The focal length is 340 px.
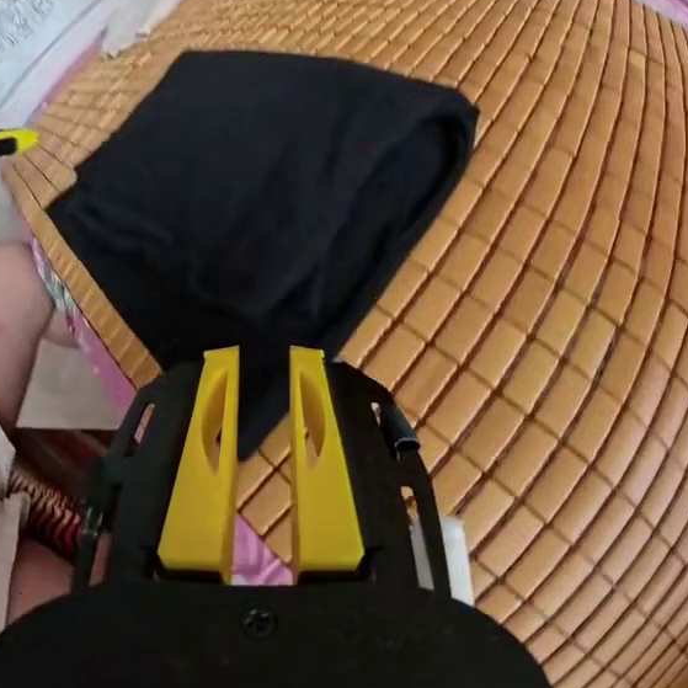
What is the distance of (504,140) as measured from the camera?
0.260 meters

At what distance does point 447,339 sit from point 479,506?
0.351 ft

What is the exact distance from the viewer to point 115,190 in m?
0.338

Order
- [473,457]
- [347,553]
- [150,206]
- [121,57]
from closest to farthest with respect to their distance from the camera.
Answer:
[347,553] < [473,457] < [150,206] < [121,57]

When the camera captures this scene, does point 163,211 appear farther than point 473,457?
Yes

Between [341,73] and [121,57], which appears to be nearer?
[341,73]

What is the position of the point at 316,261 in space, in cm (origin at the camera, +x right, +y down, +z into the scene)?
(-1.9, -6.1, 25.2)

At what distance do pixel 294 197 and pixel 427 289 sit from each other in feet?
0.426

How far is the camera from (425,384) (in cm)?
22.3

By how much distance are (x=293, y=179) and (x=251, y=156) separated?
59 millimetres

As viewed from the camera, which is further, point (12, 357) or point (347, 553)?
point (12, 357)

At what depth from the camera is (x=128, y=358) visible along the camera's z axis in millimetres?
284

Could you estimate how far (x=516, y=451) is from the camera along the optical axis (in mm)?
199

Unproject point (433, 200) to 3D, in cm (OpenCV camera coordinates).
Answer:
(7.3, -10.9, 25.5)

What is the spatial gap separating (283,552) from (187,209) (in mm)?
307

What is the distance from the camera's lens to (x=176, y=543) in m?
0.054

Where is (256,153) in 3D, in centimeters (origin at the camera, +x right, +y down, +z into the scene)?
(-7.5, -18.1, 29.1)

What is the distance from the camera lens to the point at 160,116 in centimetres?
34.1

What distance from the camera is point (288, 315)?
248 mm

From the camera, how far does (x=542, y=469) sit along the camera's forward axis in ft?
0.630

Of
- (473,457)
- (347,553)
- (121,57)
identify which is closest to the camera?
(347,553)

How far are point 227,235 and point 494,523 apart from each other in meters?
0.292

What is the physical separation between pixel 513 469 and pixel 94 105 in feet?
2.831
